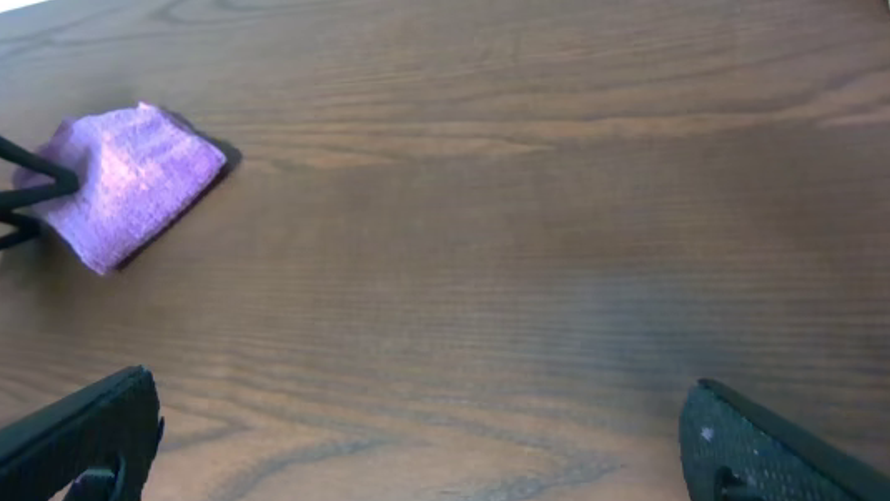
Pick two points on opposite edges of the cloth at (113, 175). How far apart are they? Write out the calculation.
Real size: about 12.5 cm
Edges: (58, 231), (173, 116)
Size in pixels = sqrt((173 - 58)^2 + (231 - 116)^2) = 163 px
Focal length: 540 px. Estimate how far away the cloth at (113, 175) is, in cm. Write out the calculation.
Distance = focal length * real size / size in pixels = 540 * 12.5 / 163 = 41.4 cm
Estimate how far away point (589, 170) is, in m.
0.320
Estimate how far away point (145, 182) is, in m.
0.390
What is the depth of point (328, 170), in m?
0.389
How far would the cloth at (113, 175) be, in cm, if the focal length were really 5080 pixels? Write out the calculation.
Distance = focal length * real size / size in pixels = 5080 * 12.5 / 163 = 389.6 cm
